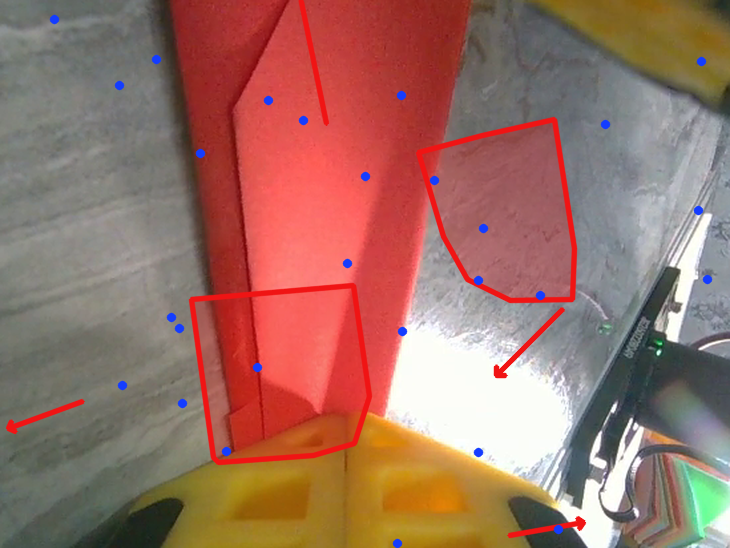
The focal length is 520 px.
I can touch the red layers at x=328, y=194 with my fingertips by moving 0 centimeters left, 5 centimeters up and 0 centimeters forward.
